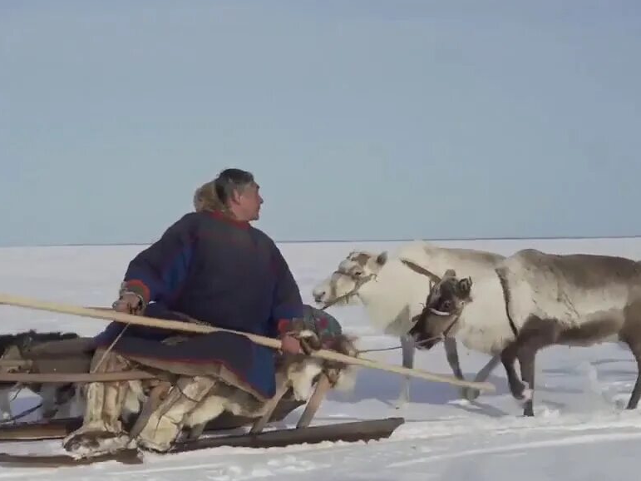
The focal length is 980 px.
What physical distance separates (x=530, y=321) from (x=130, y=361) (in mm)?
3885

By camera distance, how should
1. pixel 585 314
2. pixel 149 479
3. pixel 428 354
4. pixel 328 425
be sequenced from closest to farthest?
pixel 149 479, pixel 328 425, pixel 585 314, pixel 428 354

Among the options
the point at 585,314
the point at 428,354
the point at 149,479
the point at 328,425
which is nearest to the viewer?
the point at 149,479

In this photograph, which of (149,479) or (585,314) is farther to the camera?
(585,314)

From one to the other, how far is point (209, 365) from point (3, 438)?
5.36 feet

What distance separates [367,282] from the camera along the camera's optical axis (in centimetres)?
985

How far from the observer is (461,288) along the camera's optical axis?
8511 millimetres

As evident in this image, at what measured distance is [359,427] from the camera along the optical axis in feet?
21.7

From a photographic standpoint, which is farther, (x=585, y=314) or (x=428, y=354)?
(x=428, y=354)

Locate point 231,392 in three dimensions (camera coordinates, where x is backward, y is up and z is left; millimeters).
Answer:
(-6044, -941, 551)

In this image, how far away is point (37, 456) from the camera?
5672 mm

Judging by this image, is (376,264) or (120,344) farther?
(376,264)

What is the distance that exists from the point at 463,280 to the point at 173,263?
3429mm

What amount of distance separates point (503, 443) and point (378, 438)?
817mm

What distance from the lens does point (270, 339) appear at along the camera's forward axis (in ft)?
19.4

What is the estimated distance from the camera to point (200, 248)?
230 inches

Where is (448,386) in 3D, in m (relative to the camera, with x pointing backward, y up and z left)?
(-10.21, -1.51, -1.32)

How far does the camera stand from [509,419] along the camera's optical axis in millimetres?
7640

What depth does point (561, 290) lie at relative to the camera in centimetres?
860

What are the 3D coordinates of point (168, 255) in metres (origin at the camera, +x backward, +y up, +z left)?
(-5.77, -0.09, 0.90)

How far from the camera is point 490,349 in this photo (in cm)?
873

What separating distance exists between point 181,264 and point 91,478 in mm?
1342

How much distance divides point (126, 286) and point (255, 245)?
2.88ft
